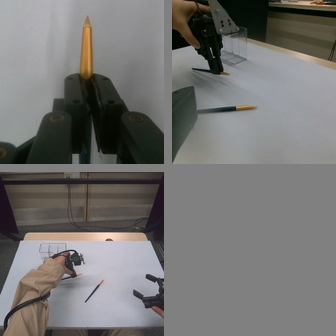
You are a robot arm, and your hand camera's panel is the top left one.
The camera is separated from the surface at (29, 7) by 12 centimeters.
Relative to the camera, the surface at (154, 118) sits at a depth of 14 centimeters.
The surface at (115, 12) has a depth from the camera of 13 centimeters.
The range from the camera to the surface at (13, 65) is 12 centimeters.
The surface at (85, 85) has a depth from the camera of 9 centimeters.
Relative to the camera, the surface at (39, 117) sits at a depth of 13 centimeters.
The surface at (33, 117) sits 13 centimeters from the camera.
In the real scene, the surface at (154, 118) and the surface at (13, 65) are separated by 11 centimeters, point to point.
